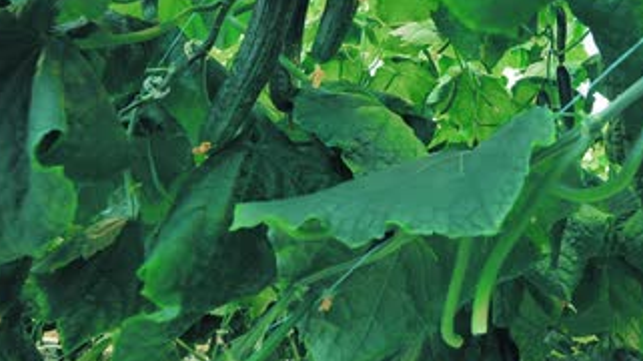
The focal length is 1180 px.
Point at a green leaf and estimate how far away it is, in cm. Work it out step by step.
Position in the image: (421, 193)
Endpoints: (233, 225), (549, 141)
Apparent size = √((549 − 233)² + (225 − 141)²) = 327 px
True size ≈ 21.8 cm
Distance = focal length × true size / apparent size = 1180 × 21.8 / 327 = 78.7 cm
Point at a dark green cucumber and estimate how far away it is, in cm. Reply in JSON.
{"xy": [253, 59], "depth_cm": 101.8}
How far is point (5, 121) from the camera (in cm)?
92.2
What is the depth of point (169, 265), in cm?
94.9
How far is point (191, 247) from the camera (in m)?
0.972
